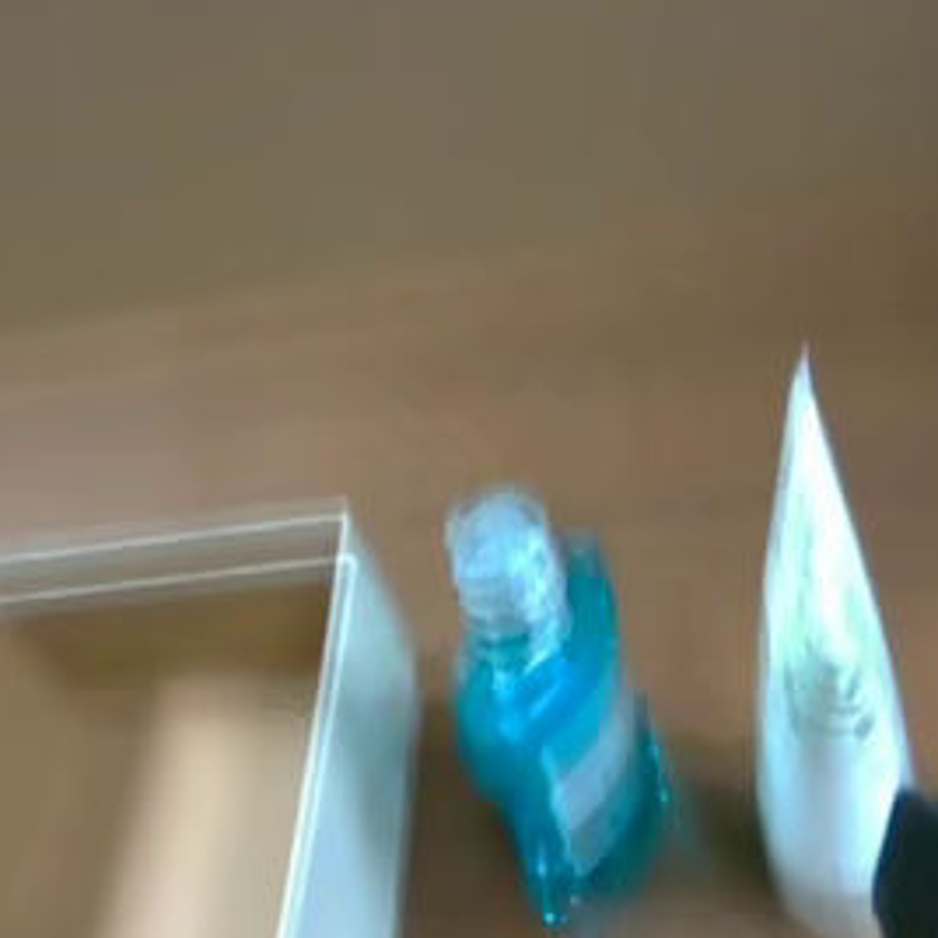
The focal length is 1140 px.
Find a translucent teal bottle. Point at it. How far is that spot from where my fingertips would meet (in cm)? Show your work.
Where the fingertips would meet: pixel (362, 836), depth: about 9.5 cm
Translucent teal bottle: pixel (551, 708), depth: about 35.2 cm
Forward = object depth - fingertip depth = 35.2 - 9.5 = 25.7 cm
Right of the fingertips: about 5.8 cm
Down from the fingertips: about 5.5 cm
Distance = sqrt(forward^2 + right^2 + down^2) = sqrt(25.7^2 + 5.8^2 + 5.5^2) = 26.9 cm
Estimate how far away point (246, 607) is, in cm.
50.0
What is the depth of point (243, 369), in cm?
70.6
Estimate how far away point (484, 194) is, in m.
0.693
